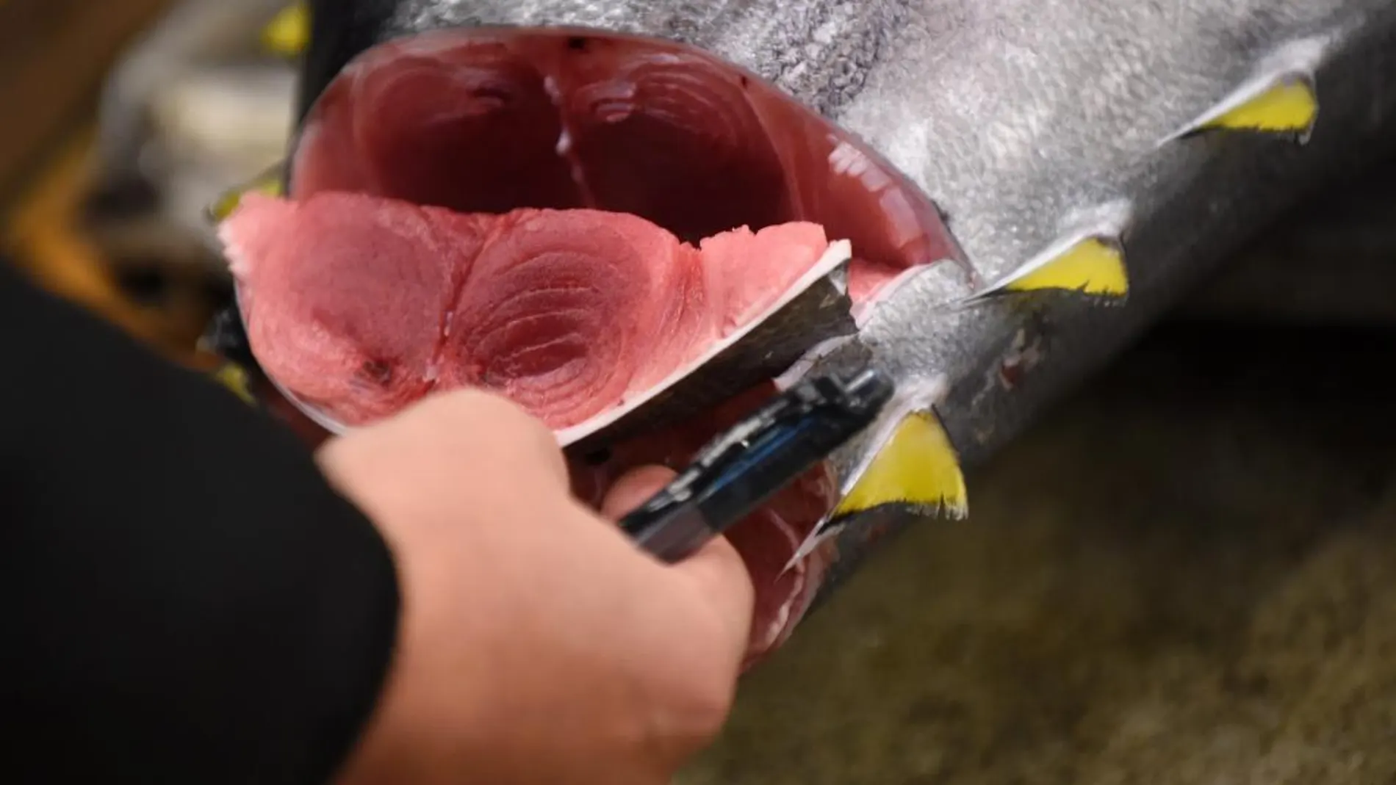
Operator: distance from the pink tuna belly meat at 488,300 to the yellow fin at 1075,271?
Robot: ~23.2 cm
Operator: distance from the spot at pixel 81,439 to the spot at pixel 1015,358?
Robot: ~39.9 cm
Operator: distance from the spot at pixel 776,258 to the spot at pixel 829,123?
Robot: ~9.4 cm
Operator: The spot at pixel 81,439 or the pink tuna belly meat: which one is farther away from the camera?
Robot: the pink tuna belly meat
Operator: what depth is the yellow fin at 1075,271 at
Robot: ~82.8 cm
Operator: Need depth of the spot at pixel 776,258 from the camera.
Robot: ~75.6 cm
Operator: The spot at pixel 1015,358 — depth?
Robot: ~84.6 cm
